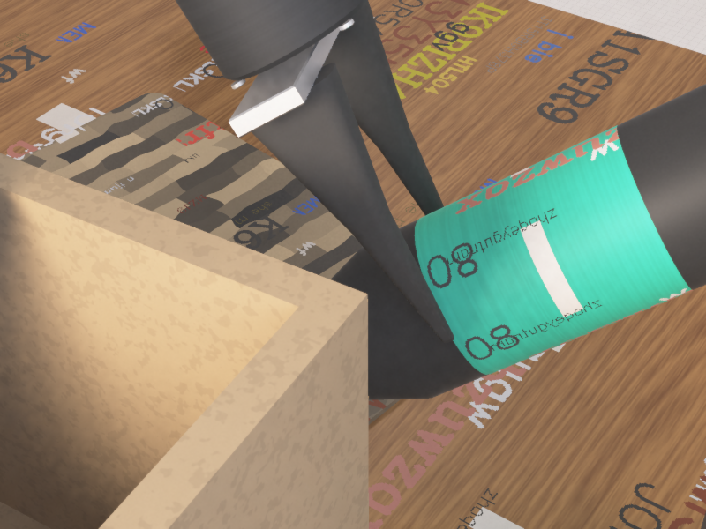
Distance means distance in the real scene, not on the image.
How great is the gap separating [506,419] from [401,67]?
275 millimetres

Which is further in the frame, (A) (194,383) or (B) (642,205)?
(B) (642,205)

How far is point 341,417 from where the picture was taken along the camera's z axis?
0.30 meters

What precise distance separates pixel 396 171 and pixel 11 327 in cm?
14.9

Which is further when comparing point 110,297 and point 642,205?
point 642,205

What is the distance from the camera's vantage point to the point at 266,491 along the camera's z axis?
10.98 inches

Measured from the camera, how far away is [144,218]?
317mm

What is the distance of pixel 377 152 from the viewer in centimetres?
63.4

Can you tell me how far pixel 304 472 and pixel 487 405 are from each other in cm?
21.3

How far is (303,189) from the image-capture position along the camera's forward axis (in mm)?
606

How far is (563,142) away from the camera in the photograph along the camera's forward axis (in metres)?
0.64

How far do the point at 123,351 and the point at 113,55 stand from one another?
403 mm

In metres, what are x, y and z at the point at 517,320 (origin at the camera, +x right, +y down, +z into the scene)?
(0.054, 0.018, 0.390)

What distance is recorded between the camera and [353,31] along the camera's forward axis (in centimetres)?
41.5

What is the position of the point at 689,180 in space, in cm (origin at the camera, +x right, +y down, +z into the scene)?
(10.3, -2.6, 36.5)

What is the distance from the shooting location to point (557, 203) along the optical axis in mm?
382

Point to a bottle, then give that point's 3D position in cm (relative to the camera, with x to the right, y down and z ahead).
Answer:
(545, 255), at (6.1, -0.3, 38.1)

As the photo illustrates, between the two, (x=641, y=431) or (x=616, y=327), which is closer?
(x=641, y=431)
